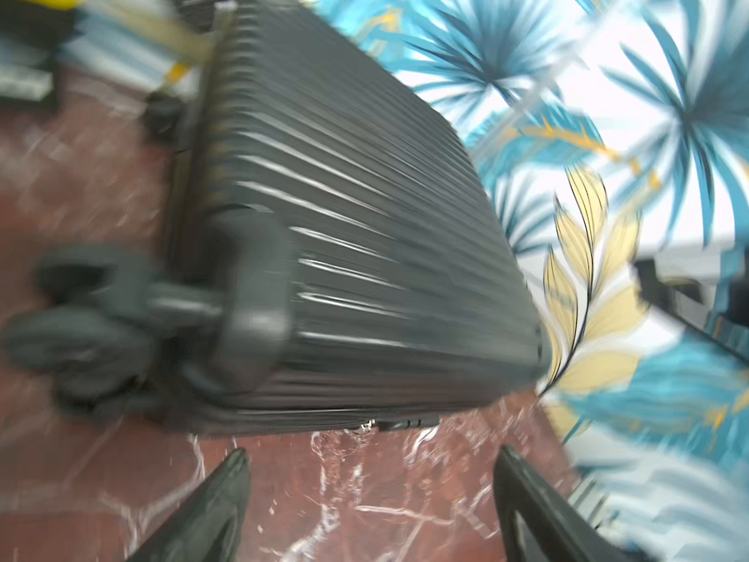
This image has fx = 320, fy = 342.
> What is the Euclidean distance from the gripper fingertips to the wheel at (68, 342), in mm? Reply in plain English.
The wheel at (68, 342) lies roughly 125 millimeters from the fingertips.
